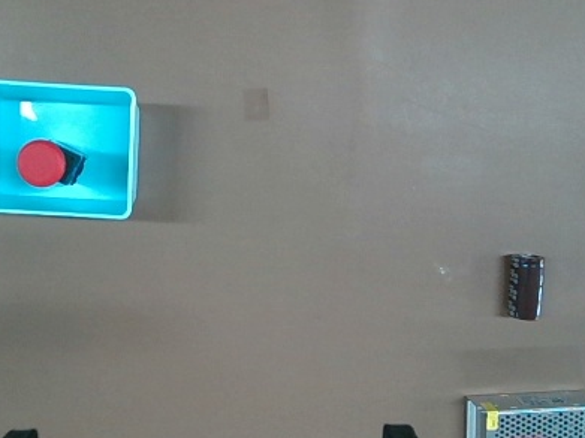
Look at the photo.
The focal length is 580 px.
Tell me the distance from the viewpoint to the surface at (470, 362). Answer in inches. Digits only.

23.6

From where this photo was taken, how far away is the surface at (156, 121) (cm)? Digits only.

53.8

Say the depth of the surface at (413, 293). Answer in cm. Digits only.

58.5

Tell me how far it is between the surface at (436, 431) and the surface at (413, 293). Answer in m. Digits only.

0.148

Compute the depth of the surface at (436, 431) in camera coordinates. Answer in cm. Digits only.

60.4

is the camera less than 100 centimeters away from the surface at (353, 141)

yep

